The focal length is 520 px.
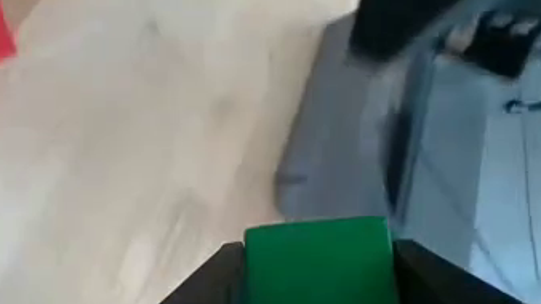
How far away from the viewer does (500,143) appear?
3041 millimetres

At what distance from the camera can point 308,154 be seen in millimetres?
331

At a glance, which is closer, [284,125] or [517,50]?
[517,50]

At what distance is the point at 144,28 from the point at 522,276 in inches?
129.48

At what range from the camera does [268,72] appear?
1.121 feet

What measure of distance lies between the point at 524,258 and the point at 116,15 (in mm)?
3312

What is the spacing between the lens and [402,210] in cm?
42.8

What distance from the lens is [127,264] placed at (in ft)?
0.800

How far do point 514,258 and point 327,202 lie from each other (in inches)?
121.34

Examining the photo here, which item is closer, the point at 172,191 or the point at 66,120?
the point at 66,120

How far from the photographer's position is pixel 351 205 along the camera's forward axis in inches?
11.55

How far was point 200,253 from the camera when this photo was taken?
28.2 centimetres

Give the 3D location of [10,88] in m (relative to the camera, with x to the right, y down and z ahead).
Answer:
(-0.105, -0.025, 0.208)

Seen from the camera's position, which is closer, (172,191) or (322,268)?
(322,268)

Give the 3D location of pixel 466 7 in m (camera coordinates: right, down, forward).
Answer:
(0.051, -0.038, 0.137)

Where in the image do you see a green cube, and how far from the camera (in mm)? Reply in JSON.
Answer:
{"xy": [324, 303], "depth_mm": 90}

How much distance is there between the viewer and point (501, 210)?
2.948 meters

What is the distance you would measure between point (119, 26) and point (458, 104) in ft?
1.073
